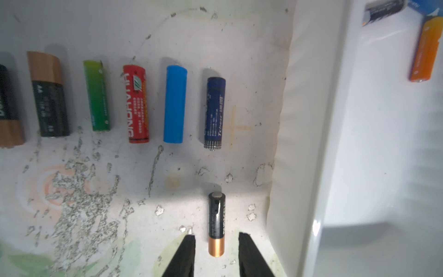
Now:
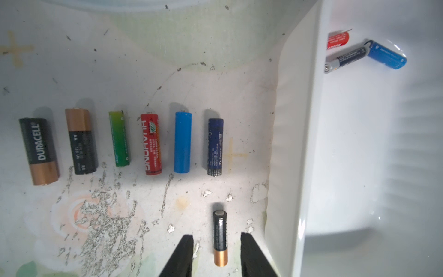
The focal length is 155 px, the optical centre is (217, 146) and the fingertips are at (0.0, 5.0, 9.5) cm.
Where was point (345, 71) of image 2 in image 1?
[376, 28]
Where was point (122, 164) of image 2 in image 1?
[100, 128]
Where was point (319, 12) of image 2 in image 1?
out of view
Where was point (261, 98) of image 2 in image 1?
[272, 58]
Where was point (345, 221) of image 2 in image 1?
[361, 213]
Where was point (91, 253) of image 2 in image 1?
[65, 234]
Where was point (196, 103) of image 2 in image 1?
[193, 60]
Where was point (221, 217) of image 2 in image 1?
[218, 199]
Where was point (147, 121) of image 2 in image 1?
[130, 75]
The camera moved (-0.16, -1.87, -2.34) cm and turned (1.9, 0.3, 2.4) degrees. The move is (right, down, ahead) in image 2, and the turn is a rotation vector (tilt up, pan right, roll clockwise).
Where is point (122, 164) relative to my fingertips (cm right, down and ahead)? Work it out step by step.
Match in image 1: (100, 128)
Lens distortion: small
Without the rotation = (100, 128) rotated by (-1.9, -0.3, -2.4) degrees = (99, 138)
Shift in y = 138 - 164 = -26 px
Pixels from centre = 138 - 146 = -8 px
Depth = (focal length × move down - pixels from centre × move ahead) / shift = (155 × (-1.87) - (-8) × (-2.34)) / (-26) = (-289.85 - 18.72) / (-26) = -308.57 / (-26) = 11.9 cm
Right of the camera = (x - centre x) × depth / focal length = (122 - 217) × 11.9 / 155 = -7.3 cm
Down from the camera = (y - centre y) × depth / focal length = (164 - 146) × 11.9 / 155 = 1.4 cm
Offset = (right, down, depth) - fingertips = (-7.3, 1.4, 11.9) - (0.0, 5.0, 9.5) = (-7.3, -3.6, 2.4) cm
Would closing now pinch that exact spot? no
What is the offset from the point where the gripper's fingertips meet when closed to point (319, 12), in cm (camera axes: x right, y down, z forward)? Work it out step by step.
Match in image 1: out of view, so can't triangulate
Estimated depth ≈ 8.0 cm
Right of the camera ≈ 5.3 cm
Down from the camera ≈ -6.4 cm
Offset = (right, down, depth) - fingertips = (5.3, -6.4, 8.0) - (0.0, 5.0, 9.5) = (5.3, -11.4, -1.5) cm
Would closing now pinch that exact spot? no
